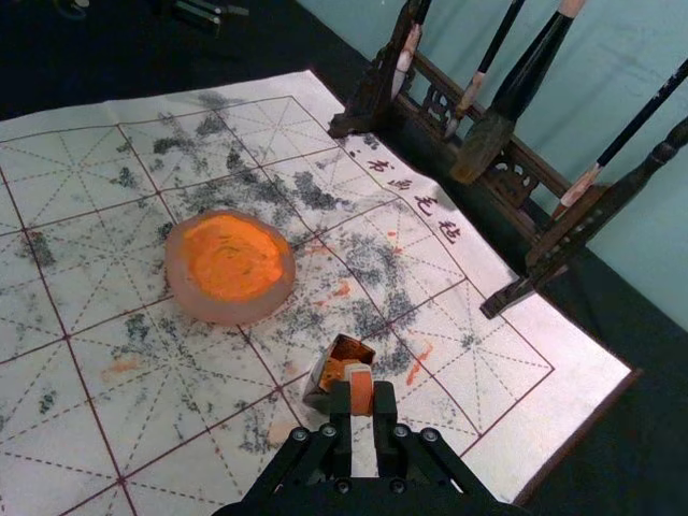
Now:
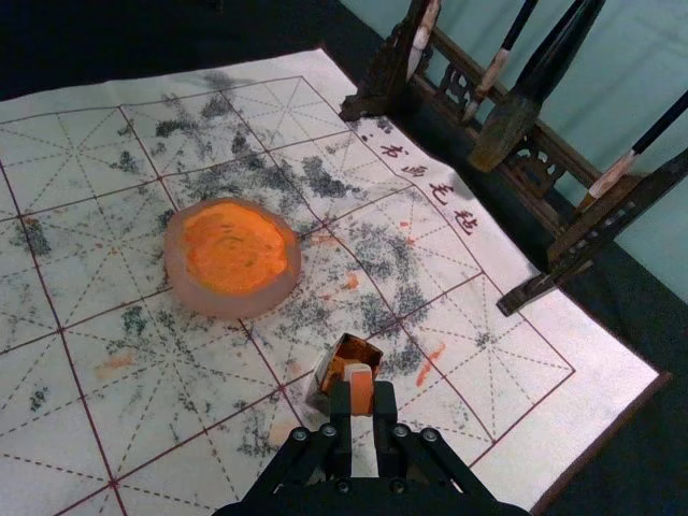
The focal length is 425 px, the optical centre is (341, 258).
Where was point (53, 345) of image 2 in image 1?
[59, 351]
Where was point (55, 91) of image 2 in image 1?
[55, 111]
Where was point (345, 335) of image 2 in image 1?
[340, 337]
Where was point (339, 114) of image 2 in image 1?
[327, 131]
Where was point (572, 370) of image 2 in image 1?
[551, 368]
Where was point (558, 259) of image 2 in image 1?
[535, 264]
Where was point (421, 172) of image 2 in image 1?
[407, 185]
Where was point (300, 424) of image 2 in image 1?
[298, 423]
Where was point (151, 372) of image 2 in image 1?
[155, 375]
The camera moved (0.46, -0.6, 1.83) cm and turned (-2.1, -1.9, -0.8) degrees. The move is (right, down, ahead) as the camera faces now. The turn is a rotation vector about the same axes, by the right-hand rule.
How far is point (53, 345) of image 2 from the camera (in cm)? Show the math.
Match in image 1: (59, 351)
Lens distortion: small
Without the rotation = (59, 351) rotated by (2.1, 1.9, 0.8) degrees = (80, 329)
Disparity in x = 80 - 53 = 27 px
Pixels from centre = 80 - 341 = -261 px
Depth = (focal length * move right - pixels from centre * move ahead) / disparity = (425 * 0.46 - (-261) * 1.83) / 27 = (195.5 - (-477.63)) / 27 = 673.13 / 27 = 24.9 cm
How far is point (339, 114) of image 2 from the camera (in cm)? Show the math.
Match in image 1: (327, 131)
Lens distortion: small
Without the rotation = (327, 131) rotated by (2.1, 1.9, 0.8) degrees = (343, 114)
Disparity in x = 343 - 339 = 4 px, too small to triangulate
Depth ≈ 44.1 cm
